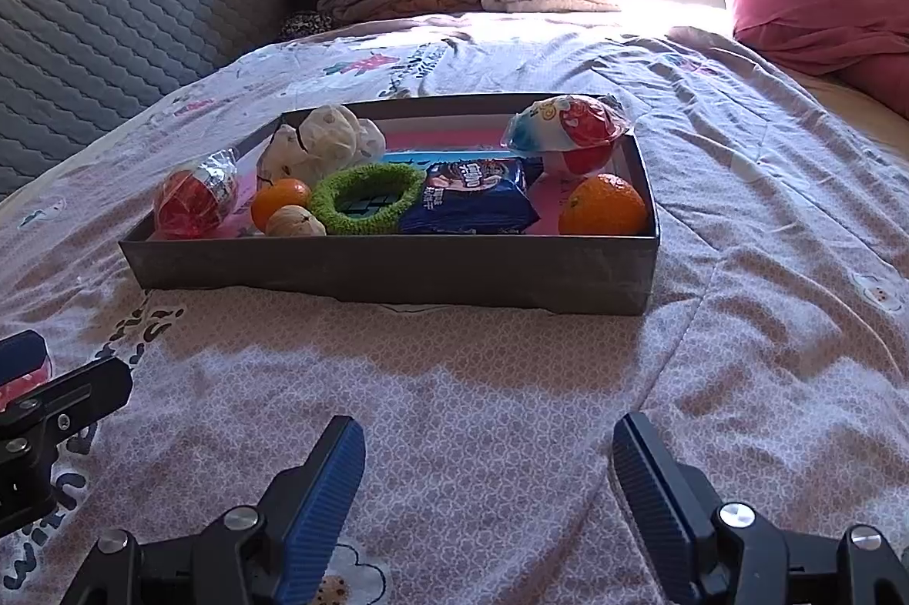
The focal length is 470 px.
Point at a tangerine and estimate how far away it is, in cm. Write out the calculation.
Position in the image: (605, 208)
Edges: (565, 203), (646, 206)
Span in the image = sqrt((646 - 565)**2 + (206 - 203)**2) = 81 px
True span ~ 3.6 cm
Distance = focal length * true span / span in the image = 470 * 3.6 / 81 = 20.9 cm
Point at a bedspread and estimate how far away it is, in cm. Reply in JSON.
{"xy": [845, 364], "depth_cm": 15.8}
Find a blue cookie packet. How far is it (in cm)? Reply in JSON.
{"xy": [468, 197], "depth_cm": 22.5}
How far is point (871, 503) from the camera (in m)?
0.10
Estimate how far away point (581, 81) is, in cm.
47.7
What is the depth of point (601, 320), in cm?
19.4
